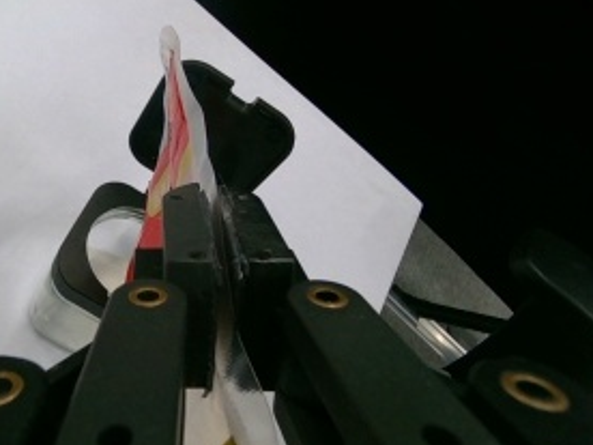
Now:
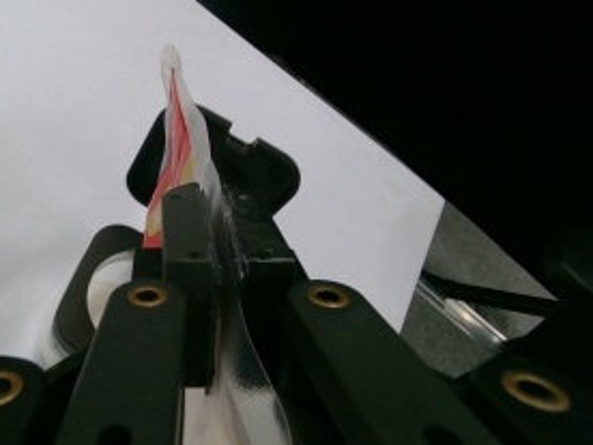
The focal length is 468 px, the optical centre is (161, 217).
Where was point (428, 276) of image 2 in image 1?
[402, 294]
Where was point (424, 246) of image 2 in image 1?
[401, 243]
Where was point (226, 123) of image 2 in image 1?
[229, 81]
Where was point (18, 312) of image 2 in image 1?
[12, 270]
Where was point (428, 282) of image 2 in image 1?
[402, 300]
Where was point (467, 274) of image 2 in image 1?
[440, 295]
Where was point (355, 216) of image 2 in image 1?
[338, 210]
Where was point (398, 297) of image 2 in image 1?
[376, 288]
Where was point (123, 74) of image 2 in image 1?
[124, 60]
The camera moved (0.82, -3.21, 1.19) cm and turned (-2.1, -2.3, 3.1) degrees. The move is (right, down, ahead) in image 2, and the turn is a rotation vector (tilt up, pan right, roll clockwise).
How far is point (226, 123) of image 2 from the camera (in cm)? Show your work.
In image 1: (229, 81)
Lens distortion: small
With the camera's turn undone = (229, 81) rotated by (2.1, 2.3, -3.1) degrees = (241, 57)
Parallax in y = 57 - 123 = -66 px
Pixels from centre = 57 - 217 = -160 px
Depth = (focal length × move down - pixels from centre × move ahead) / parallax = (468 × (-3.21) - (-160) × 1.19) / (-66) = (-1502.28 - (-190.4)) / (-66) = -1311.88 / (-66) = 19.9 cm
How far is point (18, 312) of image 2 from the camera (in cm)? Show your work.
In image 1: (12, 270)
Lens distortion: small
With the camera's turn undone = (12, 270) rotated by (2.1, 2.3, -3.1) degrees = (36, 260)
Parallax in y = 260 - 312 = -52 px
Pixels from centre = 260 - 217 = 43 px
Depth = (focal length × move down - pixels from centre × move ahead) / parallax = (468 × (-3.21) - 43 × 1.19) / (-52) = (-1502.28 - 51.17) / (-52) = -1553.45 / (-52) = 29.9 cm
